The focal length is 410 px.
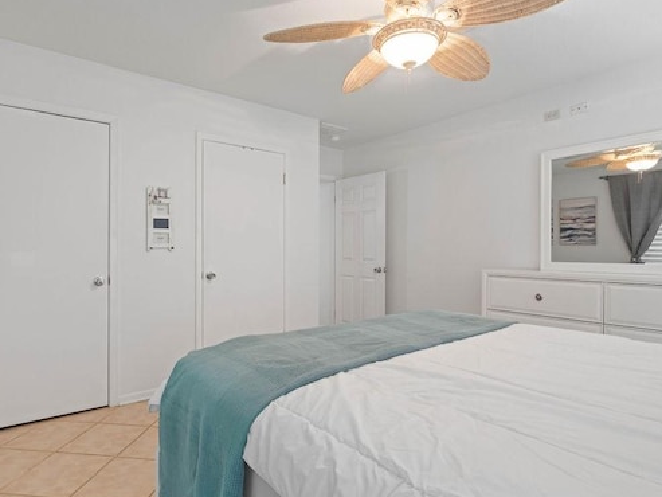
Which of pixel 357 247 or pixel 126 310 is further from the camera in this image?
pixel 357 247

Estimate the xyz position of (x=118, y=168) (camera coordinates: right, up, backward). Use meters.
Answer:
(-1.52, 0.57, -2.83)

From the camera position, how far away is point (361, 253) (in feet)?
15.8

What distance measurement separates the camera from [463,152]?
3.96m

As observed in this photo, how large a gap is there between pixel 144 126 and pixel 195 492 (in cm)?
266

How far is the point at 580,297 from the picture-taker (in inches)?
113

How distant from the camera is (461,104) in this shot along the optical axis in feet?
12.1

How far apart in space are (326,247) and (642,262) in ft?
10.4

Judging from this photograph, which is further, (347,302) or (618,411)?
(347,302)

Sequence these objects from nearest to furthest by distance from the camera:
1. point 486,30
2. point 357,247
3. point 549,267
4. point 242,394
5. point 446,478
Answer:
point 446,478 < point 242,394 < point 486,30 < point 549,267 < point 357,247

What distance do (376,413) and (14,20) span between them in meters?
2.82

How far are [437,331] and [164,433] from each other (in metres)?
1.19

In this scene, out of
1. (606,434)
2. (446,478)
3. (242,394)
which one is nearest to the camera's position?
(446,478)

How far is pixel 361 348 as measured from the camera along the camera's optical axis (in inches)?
60.0

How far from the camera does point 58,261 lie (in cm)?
257

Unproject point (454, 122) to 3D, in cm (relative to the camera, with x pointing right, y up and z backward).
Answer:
(116, 119, -402)

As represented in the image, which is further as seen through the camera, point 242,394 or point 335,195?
point 335,195

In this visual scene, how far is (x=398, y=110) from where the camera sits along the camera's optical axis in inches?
150

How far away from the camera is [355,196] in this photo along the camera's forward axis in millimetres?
4917

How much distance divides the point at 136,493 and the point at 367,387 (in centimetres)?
142

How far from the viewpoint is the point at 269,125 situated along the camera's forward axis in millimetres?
3680

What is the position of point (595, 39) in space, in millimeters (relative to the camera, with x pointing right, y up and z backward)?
(1596, 1266, -2641)

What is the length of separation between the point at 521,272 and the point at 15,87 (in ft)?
12.2
